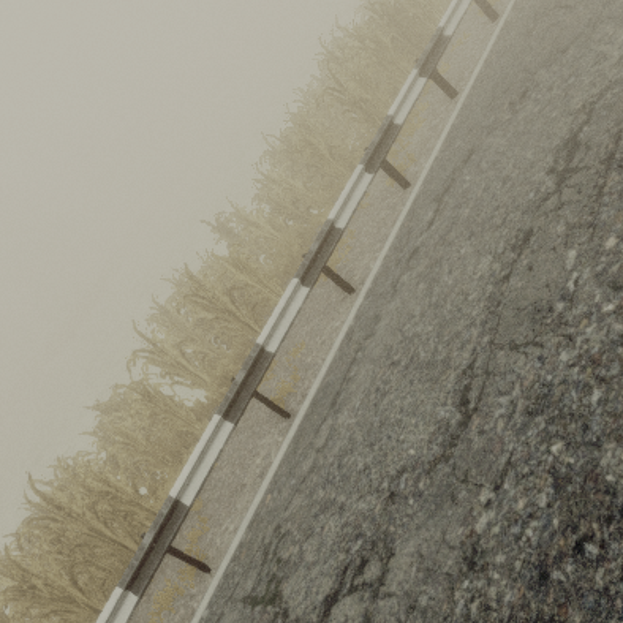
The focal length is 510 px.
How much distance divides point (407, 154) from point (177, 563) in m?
7.04

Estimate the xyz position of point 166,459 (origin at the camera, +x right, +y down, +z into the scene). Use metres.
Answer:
(-2.38, 2.40, 7.97)

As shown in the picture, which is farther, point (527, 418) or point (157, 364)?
point (157, 364)

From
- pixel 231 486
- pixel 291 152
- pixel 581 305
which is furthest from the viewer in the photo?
pixel 291 152

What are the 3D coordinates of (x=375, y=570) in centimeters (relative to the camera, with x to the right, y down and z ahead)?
(43, 186, 374)

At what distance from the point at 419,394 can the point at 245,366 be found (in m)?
2.24

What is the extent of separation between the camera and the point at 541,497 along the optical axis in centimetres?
319

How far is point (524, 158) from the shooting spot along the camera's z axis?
5.61 m

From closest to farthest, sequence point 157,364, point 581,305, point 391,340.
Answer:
point 581,305, point 391,340, point 157,364

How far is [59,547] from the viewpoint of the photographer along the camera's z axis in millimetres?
6123

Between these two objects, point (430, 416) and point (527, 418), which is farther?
point (430, 416)

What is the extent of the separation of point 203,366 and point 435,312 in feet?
16.6

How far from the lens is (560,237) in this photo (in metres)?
4.44

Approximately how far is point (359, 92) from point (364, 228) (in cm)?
344

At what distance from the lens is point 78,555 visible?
21.6 ft

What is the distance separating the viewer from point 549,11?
294 inches

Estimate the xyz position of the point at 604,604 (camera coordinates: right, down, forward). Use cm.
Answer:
(137, 140, 263)

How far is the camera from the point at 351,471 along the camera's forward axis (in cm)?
463

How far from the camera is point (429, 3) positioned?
1141 centimetres

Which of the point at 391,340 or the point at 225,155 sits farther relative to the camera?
the point at 225,155
